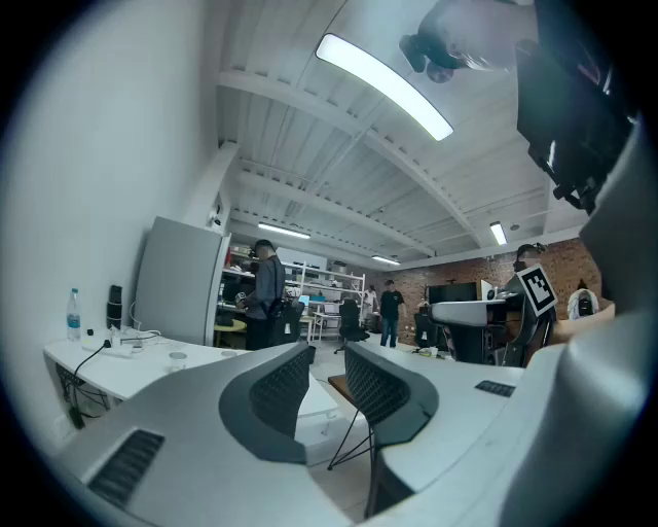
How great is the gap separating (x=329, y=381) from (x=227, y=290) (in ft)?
9.80

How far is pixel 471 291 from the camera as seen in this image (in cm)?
291.0

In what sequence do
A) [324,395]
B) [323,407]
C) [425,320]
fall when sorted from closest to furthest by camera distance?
[323,407] → [324,395] → [425,320]

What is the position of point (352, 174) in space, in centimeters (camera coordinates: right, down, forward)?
(34.0, -134.3, 211.0)

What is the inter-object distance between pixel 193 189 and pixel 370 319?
5.58 metres

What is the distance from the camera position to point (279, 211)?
339.3cm

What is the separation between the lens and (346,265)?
16.747 feet

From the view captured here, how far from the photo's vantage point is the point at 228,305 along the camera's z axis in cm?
261.0

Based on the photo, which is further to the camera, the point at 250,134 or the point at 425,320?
the point at 425,320

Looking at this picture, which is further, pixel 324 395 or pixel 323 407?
pixel 324 395

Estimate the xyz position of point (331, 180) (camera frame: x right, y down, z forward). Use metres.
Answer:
(0.037, -1.341, 2.300)

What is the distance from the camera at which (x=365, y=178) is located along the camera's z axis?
215.7 cm

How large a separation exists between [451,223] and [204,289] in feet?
13.78

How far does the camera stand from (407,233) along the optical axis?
368.9 cm

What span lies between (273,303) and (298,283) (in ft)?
7.80

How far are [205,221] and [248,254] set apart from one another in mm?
2056

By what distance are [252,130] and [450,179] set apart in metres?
2.79

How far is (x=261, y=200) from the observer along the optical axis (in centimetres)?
299.3

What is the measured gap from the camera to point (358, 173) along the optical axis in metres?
2.07

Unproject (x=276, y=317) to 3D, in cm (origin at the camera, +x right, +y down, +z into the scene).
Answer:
(-52.1, 51.9, 143.7)

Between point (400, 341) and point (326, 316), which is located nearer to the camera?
point (326, 316)

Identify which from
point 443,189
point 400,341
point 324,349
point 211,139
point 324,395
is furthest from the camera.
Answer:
point 400,341

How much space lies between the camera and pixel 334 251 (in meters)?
4.85
